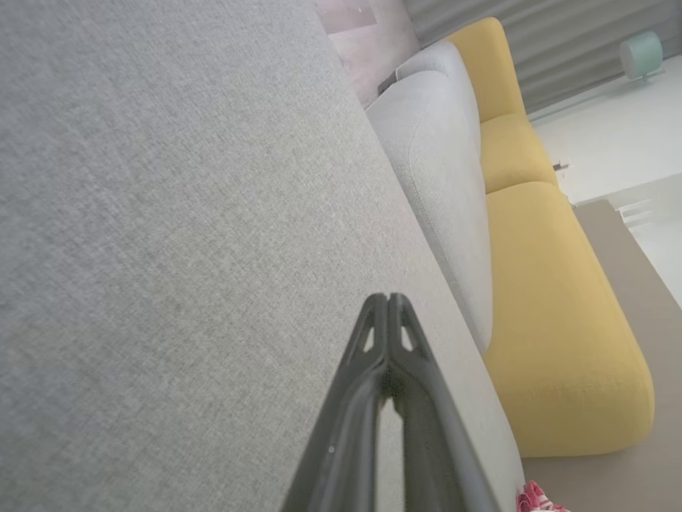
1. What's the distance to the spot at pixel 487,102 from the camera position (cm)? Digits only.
260.9
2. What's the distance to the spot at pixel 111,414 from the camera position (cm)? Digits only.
12.2
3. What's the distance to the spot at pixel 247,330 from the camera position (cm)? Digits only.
17.1
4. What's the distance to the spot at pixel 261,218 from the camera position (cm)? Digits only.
19.7
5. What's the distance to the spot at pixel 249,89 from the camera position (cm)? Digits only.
22.0
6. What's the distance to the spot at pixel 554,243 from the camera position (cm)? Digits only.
116.3
